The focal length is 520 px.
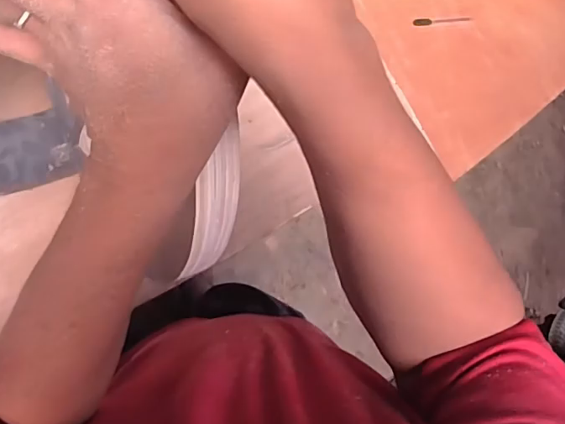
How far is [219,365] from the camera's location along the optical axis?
364 mm

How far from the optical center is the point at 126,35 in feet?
0.649

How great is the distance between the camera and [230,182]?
0.304 m

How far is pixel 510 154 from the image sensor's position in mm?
1939

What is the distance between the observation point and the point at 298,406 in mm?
297

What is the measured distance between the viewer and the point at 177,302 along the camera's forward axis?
143.5cm

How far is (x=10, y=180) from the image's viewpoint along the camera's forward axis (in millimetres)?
515

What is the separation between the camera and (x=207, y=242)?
13.16 inches

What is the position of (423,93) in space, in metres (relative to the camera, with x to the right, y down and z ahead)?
(0.231, -0.179, 0.794)

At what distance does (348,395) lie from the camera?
0.295 m

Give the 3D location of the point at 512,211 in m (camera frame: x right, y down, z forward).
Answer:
(0.953, 0.024, 1.979)
